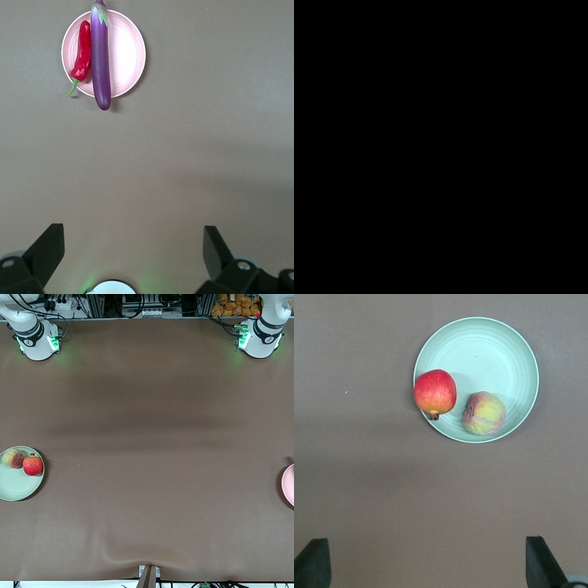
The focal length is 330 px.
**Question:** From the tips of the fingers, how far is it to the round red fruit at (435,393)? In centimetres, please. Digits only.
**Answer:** 40

